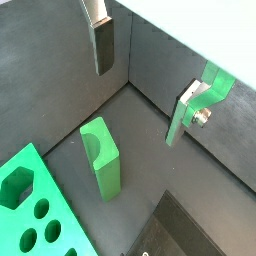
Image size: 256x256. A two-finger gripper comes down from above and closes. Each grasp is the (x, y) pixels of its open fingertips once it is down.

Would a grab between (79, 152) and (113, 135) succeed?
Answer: Yes

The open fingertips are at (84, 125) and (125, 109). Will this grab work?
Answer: No

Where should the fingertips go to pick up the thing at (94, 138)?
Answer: [[79, 160], [118, 143]]

